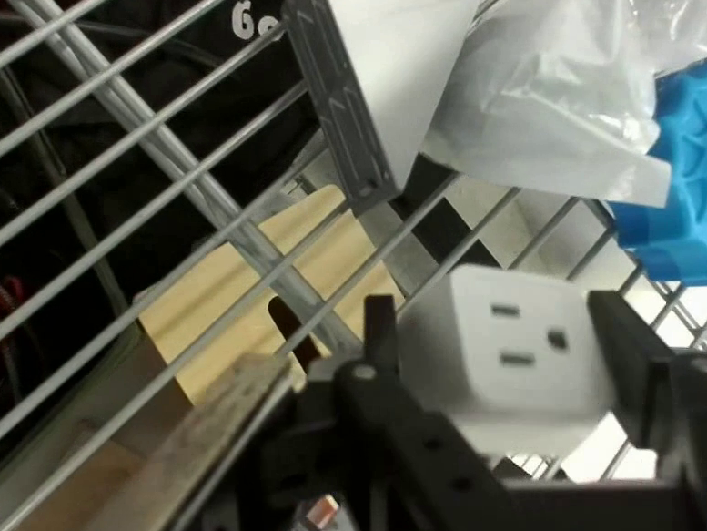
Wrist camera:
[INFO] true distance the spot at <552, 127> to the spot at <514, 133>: 12 mm
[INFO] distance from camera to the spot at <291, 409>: 117 mm
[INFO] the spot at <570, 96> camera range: 207 mm
